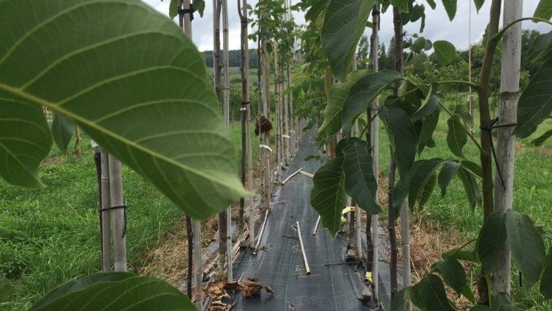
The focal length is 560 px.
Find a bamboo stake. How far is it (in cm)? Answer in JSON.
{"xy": [105, 214], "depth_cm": 137.9}
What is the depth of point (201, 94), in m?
0.692
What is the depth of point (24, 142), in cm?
75.4
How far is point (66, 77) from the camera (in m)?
0.691
